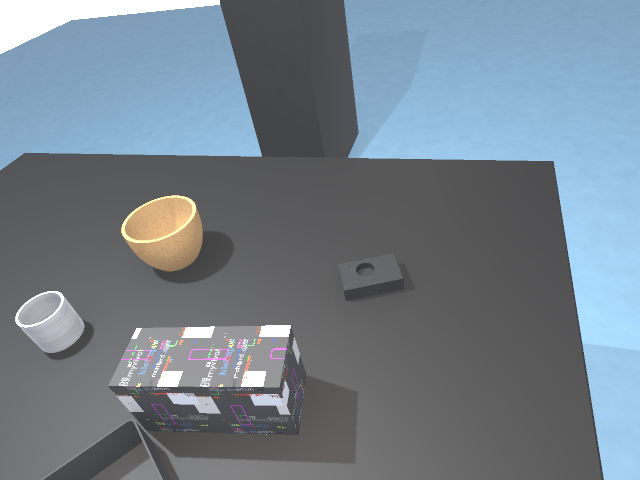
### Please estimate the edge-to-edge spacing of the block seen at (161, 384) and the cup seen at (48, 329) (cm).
13.6cm

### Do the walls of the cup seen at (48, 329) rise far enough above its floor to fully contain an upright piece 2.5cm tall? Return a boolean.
true

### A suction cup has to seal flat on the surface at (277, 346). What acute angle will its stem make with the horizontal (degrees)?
90°

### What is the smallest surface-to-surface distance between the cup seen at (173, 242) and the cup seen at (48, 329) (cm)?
8.8cm

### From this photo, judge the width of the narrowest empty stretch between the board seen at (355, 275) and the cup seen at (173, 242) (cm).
18.0cm

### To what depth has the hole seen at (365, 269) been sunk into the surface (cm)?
0.8cm

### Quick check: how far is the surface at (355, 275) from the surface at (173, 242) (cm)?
21.7cm

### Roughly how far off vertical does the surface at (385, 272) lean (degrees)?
90°

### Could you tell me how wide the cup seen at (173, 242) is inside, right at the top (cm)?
8.4cm

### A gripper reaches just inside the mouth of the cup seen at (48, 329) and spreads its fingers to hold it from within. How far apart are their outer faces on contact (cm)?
4.5cm

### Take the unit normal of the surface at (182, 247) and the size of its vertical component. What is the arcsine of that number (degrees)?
8°

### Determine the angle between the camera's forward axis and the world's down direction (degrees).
50°

